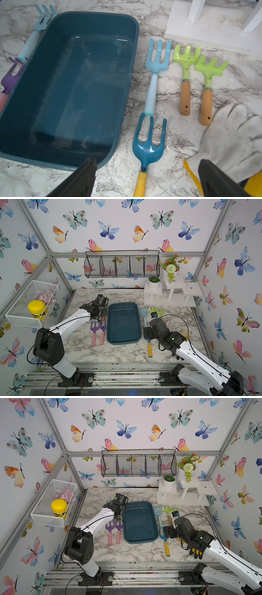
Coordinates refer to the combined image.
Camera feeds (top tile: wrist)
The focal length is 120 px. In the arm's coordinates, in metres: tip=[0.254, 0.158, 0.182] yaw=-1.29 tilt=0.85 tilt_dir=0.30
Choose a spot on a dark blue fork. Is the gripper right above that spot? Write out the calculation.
Dark blue fork: at (146, 151)
Going straight down, the gripper lands at: (147, 158)
Gap right in the image ~ -0.001 m
Gap up in the image ~ 0.013 m
Image right, in the arm's axes = (cos(yaw), sin(yaw)) = (cos(-1.29), sin(-1.29)) = (0.277, -0.961)
Image up, in the arm's axes = (-sin(yaw), cos(yaw)) = (0.961, 0.277)
Move = gap right * image right + gap up * image up = -0.001 * (0.277, -0.961) + 0.013 * (0.961, 0.277) = (0.012, 0.005) m
New position = tip + move = (0.254, 0.158) + (0.012, 0.005) = (0.266, 0.163) m
Length of the move = sqrt(0.012**2 + 0.005**2) = 0.013 m
Lined up (within 0.02 m)? 0.013 < 0.02, so yes
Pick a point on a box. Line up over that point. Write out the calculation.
Box: at (59, 89)
Going straight down, the gripper lands at: (147, 158)
Gap right in the image ~ -0.237 m
Gap up in the image ~ 0.157 m
Image right, in the arm's axes = (cos(yaw), sin(yaw)) = (cos(-1.29), sin(-1.29)) = (0.277, -0.961)
Image up, in the arm's axes = (-sin(yaw), cos(yaw)) = (0.961, 0.277)
Move = gap right * image right + gap up * image up = -0.237 * (0.277, -0.961) + 0.157 * (0.961, 0.277) = (0.085, 0.271) m
New position = tip + move = (0.254, 0.158) + (0.085, 0.271) = (0.339, 0.429) m
Length of the move = sqrt(0.085**2 + 0.271**2) = 0.284 m
Lined up already (within 0.02 m)? 0.284 >= 0.02, so no
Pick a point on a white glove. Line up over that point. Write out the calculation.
White glove: at (233, 135)
Going straight down, the gripper lands at: (147, 158)
Gap right in the image ~ 0.193 m
Gap up in the image ~ 0.043 m
Image right, in the arm's axes = (cos(yaw), sin(yaw)) = (cos(-1.29), sin(-1.29)) = (0.277, -0.961)
Image up, in the arm's axes = (-sin(yaw), cos(yaw)) = (0.961, 0.277)
Move = gap right * image right + gap up * image up = 0.193 * (0.277, -0.961) + 0.043 * (0.961, 0.277) = (0.095, -0.174) m
New position = tip + move = (0.254, 0.158) + (0.095, -0.174) = (0.349, -0.016) m
Length of the move = sqrt(0.095**2 + (-0.174)**2) = 0.198 m
Lined up already (within 0.02 m)? 0.198 >= 0.02, so no
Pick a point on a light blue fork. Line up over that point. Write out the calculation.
Light blue fork: at (154, 74)
Going straight down, the gripper lands at: (147, 158)
Gap right in the image ~ 0.021 m
Gap up in the image ~ 0.187 m
Image right, in the arm's axes = (cos(yaw), sin(yaw)) = (cos(-1.29), sin(-1.29)) = (0.277, -0.961)
Image up, in the arm's axes = (-sin(yaw), cos(yaw)) = (0.961, 0.277)
Move = gap right * image right + gap up * image up = 0.021 * (0.277, -0.961) + 0.187 * (0.961, 0.277) = (0.186, 0.032) m
New position = tip + move = (0.254, 0.158) + (0.186, 0.032) = (0.440, 0.190) m
Length of the move = sqrt(0.186**2 + 0.032**2) = 0.189 m
Lined up already (within 0.02 m)? 0.189 >= 0.02, so no
